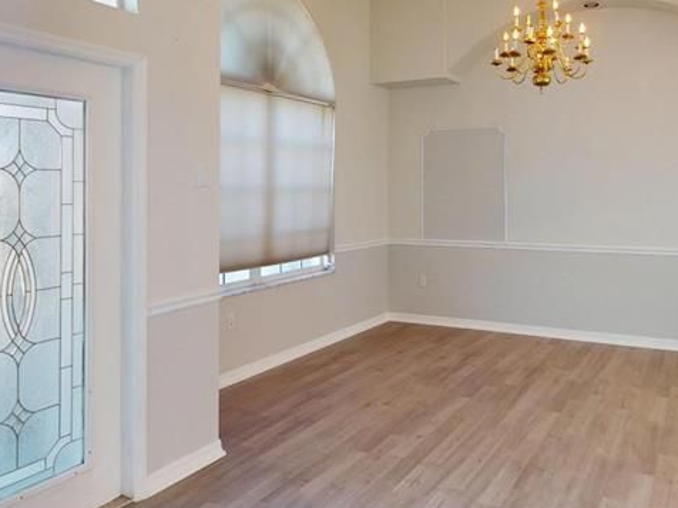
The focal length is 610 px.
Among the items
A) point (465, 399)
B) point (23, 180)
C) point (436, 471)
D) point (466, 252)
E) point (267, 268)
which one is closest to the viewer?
point (23, 180)

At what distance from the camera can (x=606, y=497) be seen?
310 cm

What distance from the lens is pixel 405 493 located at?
125 inches

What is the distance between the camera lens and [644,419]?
4.10 meters

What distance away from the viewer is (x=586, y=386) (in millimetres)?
4758

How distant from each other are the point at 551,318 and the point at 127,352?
14.9ft

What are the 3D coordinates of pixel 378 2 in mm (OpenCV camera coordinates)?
(440, -2800, 6469)

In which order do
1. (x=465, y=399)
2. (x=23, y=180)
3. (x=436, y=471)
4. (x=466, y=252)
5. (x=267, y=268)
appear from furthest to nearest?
1. (x=466, y=252)
2. (x=267, y=268)
3. (x=465, y=399)
4. (x=436, y=471)
5. (x=23, y=180)

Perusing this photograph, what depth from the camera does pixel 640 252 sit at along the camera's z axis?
19.0ft

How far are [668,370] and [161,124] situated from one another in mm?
4451

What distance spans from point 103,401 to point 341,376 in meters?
2.37

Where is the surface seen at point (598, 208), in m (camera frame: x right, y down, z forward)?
(2.57, -0.47, 5.96)

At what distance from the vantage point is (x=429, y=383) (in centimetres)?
486

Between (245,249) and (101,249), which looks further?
(245,249)

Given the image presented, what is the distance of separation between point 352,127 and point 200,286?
3428 millimetres

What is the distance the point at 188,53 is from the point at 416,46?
3702mm

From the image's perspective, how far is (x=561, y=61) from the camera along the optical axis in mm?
4421

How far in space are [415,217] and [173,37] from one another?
4303 mm

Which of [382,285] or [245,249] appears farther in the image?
[382,285]

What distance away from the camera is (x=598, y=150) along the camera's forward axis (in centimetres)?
589

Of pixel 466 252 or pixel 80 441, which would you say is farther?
pixel 466 252

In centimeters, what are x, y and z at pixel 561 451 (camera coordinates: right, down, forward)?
(128, 110, 362)

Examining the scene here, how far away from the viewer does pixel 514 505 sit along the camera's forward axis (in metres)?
3.03
